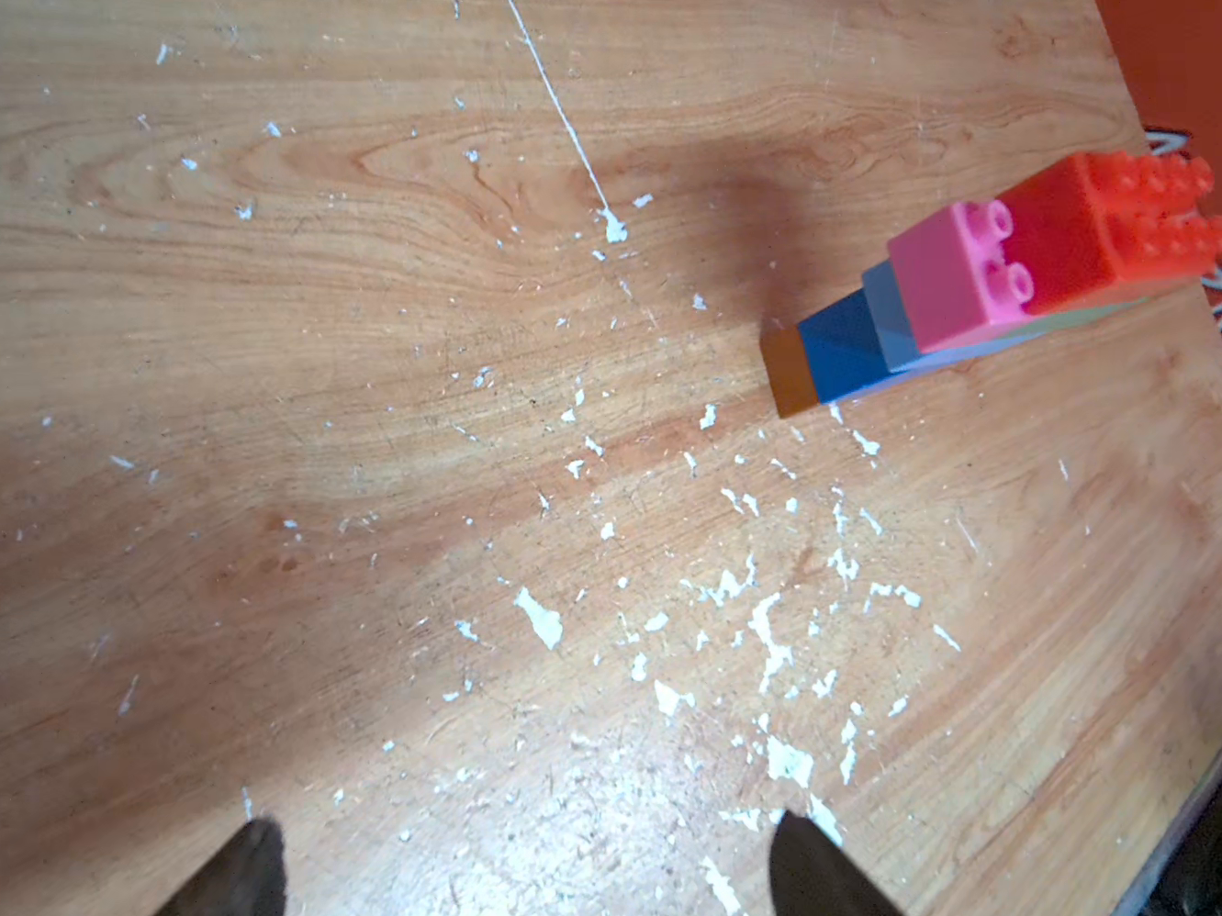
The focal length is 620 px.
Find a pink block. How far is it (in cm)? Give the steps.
Position in the image: (965, 292)
Opposite edges: (941, 210), (983, 340)
Apparent span = √((983 - 941)² + (340 - 210)²) = 137 px
Physical span ≈ 3.5 cm
Distance = focal length × physical span / apparent span = 620 × 3.5 / 137 = 15.8 cm
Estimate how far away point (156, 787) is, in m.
0.146
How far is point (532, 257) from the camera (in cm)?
21.8
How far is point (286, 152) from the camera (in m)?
0.187
